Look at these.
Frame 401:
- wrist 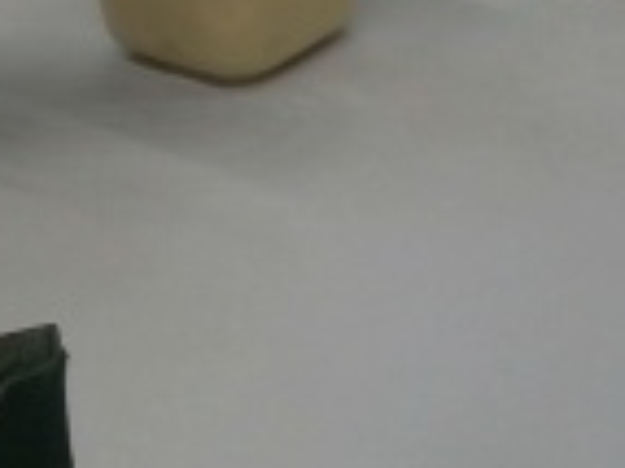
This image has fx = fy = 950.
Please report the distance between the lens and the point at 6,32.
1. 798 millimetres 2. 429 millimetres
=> 2
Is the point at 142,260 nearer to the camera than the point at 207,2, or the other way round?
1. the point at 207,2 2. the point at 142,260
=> 2
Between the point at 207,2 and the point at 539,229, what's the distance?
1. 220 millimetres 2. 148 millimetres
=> 2
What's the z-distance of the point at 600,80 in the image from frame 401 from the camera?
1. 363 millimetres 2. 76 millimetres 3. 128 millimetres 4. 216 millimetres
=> 1
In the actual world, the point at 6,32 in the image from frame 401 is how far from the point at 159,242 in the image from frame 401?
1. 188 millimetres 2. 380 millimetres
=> 1
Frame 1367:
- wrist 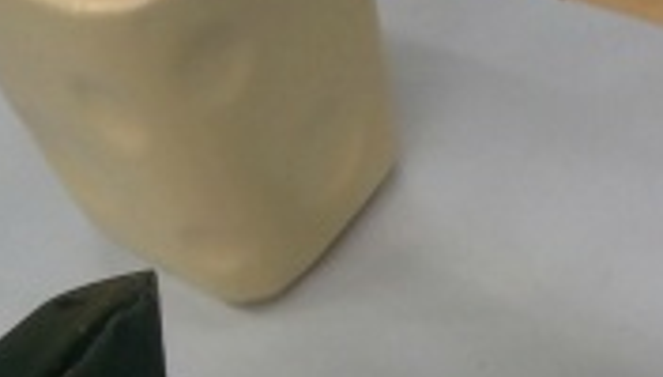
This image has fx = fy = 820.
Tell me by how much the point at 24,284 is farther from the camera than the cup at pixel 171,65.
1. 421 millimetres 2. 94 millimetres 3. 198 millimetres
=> 2
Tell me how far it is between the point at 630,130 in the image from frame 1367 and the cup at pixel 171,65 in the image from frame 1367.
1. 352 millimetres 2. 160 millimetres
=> 2
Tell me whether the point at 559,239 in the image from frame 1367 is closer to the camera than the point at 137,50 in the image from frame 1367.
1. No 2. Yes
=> 1
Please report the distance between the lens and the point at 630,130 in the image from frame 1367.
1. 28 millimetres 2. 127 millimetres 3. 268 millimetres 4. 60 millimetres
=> 3
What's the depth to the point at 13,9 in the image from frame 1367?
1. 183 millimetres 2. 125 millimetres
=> 1
